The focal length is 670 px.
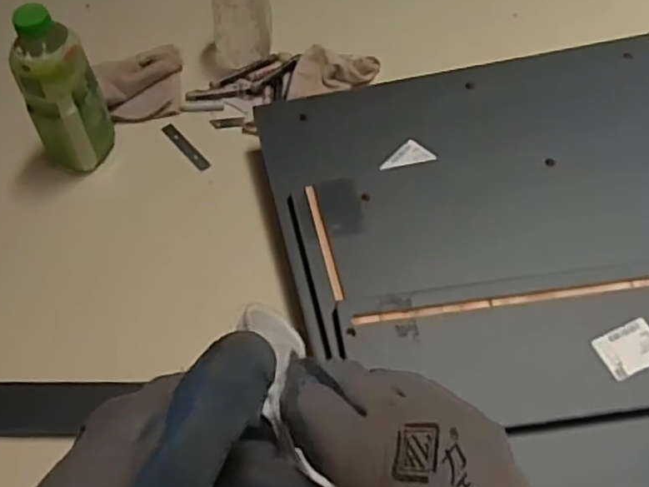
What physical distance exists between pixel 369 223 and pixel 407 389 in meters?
0.457

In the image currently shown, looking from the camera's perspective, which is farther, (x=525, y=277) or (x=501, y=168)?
(x=501, y=168)

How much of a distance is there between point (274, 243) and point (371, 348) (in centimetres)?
20.5

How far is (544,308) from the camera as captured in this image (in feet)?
2.208

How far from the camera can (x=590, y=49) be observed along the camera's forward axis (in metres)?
0.907

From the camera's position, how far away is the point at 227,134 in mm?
896

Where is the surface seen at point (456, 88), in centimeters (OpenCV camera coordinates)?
(17.0, -20.3, 86.5)

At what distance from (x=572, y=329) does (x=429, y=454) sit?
1.510 ft

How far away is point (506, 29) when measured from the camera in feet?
3.702

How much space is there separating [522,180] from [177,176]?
1.405 feet

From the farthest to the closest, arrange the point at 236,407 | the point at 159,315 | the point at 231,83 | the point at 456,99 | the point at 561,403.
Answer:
the point at 231,83 > the point at 456,99 > the point at 159,315 > the point at 561,403 > the point at 236,407

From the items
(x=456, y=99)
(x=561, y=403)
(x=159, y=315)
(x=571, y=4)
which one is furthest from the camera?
(x=571, y=4)

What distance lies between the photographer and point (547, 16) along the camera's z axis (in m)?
1.123

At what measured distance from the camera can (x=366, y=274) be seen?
703 millimetres

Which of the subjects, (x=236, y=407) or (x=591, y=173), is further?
(x=591, y=173)

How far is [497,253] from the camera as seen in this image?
28.35 inches

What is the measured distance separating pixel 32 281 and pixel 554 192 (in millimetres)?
611

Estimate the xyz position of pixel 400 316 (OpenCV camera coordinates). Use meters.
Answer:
(0.072, 0.069, 0.658)

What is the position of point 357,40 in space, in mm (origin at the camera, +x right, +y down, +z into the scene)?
(61, -377, 1210)

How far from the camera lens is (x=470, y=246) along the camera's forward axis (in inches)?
28.50

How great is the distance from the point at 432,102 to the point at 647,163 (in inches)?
10.08

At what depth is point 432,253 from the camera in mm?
716

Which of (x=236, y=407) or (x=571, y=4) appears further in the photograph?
(x=571, y=4)
